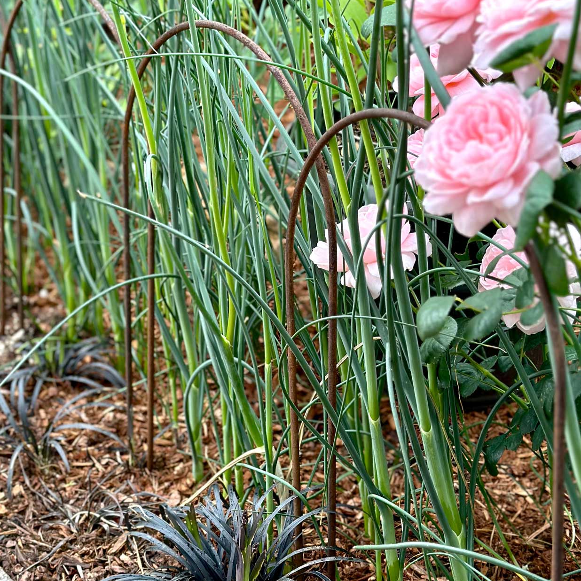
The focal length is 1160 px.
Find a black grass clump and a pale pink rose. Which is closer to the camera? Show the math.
Black grass clump: at (18, 426), depth ≈ 124.5 cm
Pale pink rose: at (487, 156), depth ≈ 63.3 cm
Compare the depths: 63.3 < 124.5
Closer: pale pink rose
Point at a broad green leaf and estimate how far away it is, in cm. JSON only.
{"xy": [534, 207], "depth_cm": 62.0}
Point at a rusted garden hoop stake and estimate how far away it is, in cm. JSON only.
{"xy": [331, 312], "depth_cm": 85.5}
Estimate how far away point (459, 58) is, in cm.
68.1
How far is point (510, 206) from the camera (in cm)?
63.2
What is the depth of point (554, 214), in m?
0.642
